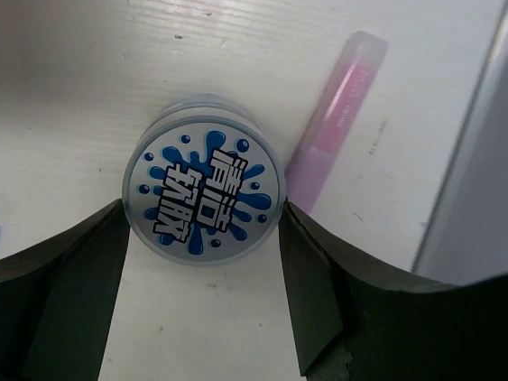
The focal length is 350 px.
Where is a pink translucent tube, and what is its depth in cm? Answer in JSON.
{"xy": [332, 119], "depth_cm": 21.8}
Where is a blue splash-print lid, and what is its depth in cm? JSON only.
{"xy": [201, 180], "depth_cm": 14.2}
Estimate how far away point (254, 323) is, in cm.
27.7
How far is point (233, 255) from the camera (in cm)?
14.8
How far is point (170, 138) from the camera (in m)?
0.138
